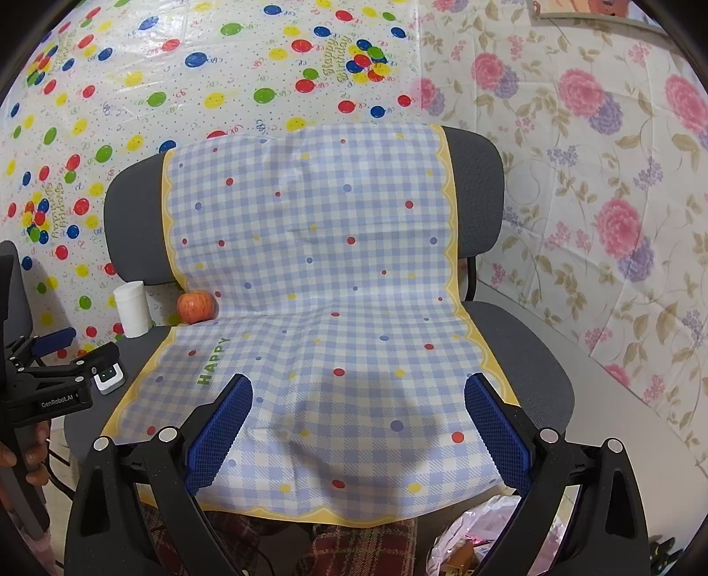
Compared with the point at (271,489), is the point at (302,208) closer to the camera? True or false?
false

Compared with the point at (190,256), is the point at (408,480) closer to the camera? True or false?
true

Compared with the point at (225,317), is the point at (304,163) closer to the camera? True or false?
true

Find the distance between the point at (302,208) and the point at (271,489). Use mm. Leave out the unit.
446

